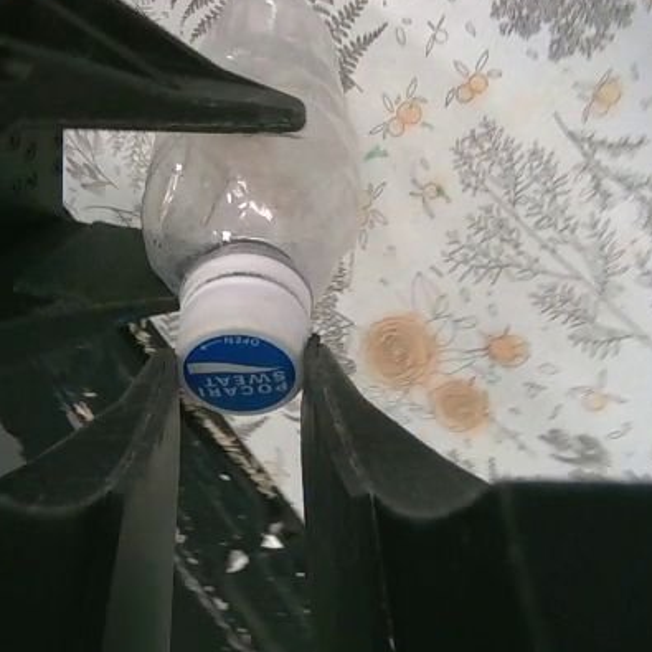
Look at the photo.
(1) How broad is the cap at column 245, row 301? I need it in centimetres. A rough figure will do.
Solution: 3
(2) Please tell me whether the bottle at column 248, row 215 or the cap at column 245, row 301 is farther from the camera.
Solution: bottle
